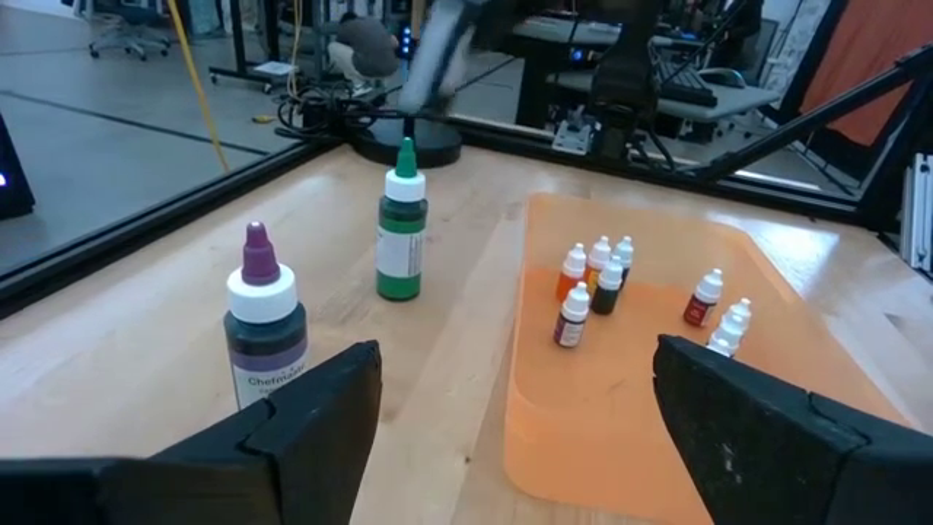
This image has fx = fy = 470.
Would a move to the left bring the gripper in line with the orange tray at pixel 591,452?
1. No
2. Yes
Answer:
1.
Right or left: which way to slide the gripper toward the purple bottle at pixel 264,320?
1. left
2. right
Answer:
1.
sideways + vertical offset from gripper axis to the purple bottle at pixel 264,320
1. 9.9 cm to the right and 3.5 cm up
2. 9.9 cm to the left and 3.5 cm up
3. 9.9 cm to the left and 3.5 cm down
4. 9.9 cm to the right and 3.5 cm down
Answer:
3.
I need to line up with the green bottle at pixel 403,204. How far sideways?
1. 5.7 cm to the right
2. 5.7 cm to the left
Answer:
2.
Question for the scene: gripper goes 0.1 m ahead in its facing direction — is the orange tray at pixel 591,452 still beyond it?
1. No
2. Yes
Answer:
1.
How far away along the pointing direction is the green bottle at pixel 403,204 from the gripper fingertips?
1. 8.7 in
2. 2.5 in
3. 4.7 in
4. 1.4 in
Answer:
1.
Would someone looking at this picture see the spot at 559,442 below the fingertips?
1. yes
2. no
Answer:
1.
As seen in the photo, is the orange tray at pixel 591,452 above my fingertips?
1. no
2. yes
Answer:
1.
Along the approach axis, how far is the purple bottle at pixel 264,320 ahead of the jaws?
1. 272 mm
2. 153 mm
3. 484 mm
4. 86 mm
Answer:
4.
